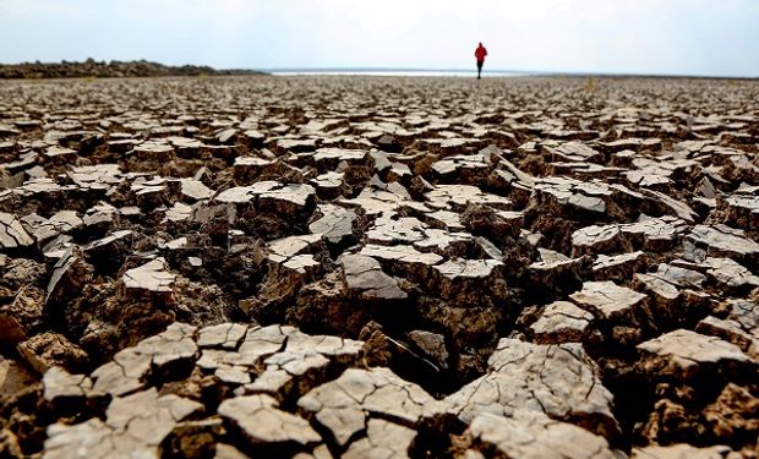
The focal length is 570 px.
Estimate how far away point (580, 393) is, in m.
0.481
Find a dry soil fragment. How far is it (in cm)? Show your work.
Position in the image: (539, 386)
Edges: (448, 395), (611, 394)
Size in pixels = sqrt((611 - 448)**2 + (395 - 394)**2) = 163 px
Real size ~ 14.0 cm
Distance from the camera = focal length * real size / size in pixels = 570 * 14.0 / 163 = 49.0 cm
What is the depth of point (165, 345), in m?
0.521
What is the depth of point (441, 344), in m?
0.594
